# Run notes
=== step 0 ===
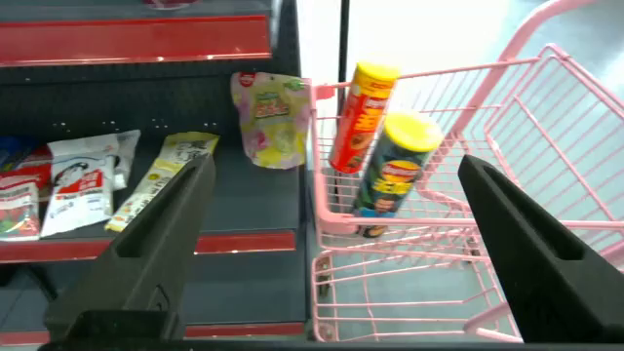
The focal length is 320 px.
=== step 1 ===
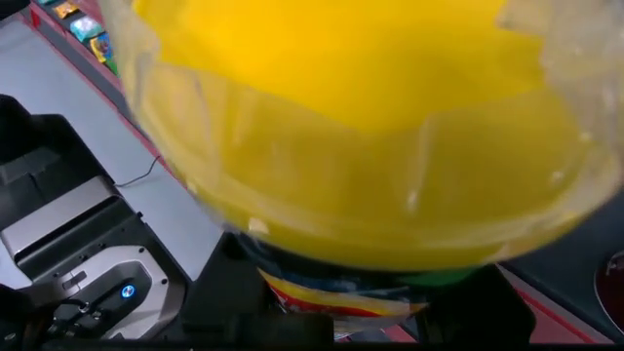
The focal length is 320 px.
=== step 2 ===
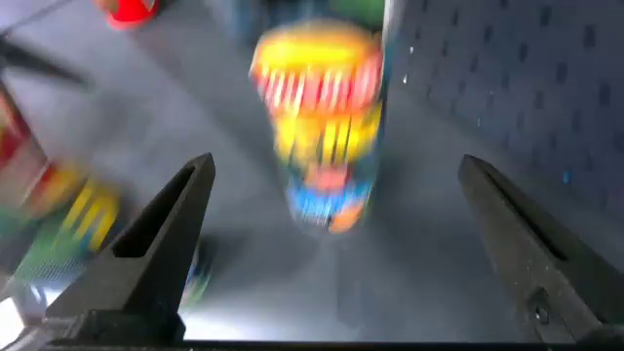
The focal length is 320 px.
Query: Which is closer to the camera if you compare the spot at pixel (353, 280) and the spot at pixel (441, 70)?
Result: spot at pixel (353, 280)
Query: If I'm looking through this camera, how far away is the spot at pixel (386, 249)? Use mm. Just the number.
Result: 228
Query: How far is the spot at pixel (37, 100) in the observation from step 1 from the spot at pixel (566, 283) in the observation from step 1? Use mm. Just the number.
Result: 2045
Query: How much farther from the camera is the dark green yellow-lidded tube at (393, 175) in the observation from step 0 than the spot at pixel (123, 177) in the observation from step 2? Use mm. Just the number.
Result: 117
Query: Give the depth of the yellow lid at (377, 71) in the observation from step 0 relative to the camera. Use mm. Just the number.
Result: 448
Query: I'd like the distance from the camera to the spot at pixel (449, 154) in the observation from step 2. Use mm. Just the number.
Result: 263
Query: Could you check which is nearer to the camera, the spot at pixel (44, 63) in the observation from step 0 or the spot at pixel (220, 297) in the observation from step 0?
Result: spot at pixel (44, 63) in the observation from step 0
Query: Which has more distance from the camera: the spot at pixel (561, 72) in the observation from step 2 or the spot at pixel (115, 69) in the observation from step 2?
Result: spot at pixel (115, 69) in the observation from step 2
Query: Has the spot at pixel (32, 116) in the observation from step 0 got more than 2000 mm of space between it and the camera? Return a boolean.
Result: False
